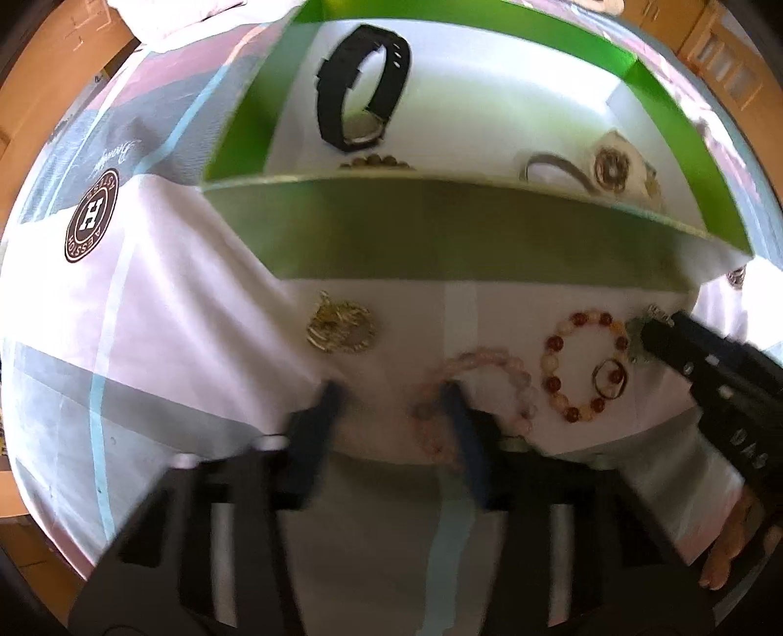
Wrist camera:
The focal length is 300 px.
camera depth of the black watch located at <362, 131>	148 millimeters.
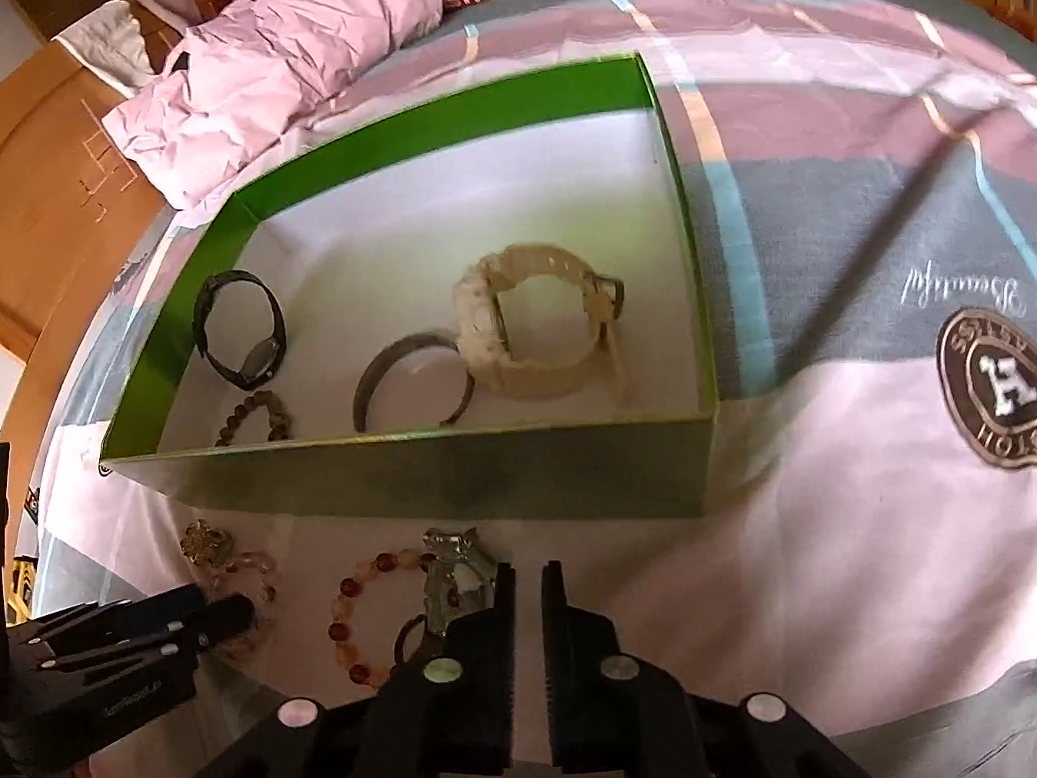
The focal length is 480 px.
camera depth of the black watch located at <262, 364>	248 millimeters.
